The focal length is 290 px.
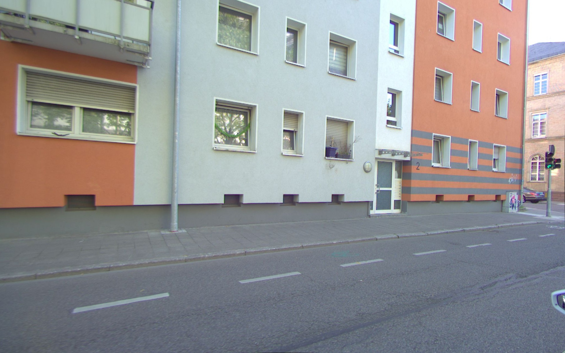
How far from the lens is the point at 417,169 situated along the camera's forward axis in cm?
1215

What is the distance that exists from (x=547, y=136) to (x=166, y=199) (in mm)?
36147

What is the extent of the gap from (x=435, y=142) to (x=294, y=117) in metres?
7.94

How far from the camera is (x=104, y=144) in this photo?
6608mm

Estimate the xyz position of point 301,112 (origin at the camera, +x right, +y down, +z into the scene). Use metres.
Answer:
(0.53, -2.04, 9.24)

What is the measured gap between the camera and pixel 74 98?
656 cm

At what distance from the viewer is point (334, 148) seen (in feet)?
33.5

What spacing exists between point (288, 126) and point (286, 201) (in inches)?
91.2

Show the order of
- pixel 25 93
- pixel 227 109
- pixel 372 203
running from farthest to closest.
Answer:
1. pixel 372 203
2. pixel 227 109
3. pixel 25 93

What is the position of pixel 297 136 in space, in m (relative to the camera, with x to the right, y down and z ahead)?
(0.41, -1.33, 9.37)

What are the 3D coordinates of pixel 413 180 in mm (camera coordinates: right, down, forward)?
(5341, 60, 12004)

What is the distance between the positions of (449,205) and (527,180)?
23.9m

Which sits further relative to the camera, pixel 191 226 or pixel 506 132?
pixel 506 132

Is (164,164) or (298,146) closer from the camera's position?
(164,164)

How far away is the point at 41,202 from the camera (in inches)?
239

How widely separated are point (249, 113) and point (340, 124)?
138 inches

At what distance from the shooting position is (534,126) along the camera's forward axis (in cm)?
2968

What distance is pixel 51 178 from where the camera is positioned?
20.1 ft

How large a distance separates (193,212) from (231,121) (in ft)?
9.09

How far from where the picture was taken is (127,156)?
267 inches

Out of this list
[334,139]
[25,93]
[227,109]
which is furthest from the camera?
[334,139]

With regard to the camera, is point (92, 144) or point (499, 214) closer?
point (92, 144)

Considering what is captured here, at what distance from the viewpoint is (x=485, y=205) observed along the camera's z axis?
15211mm
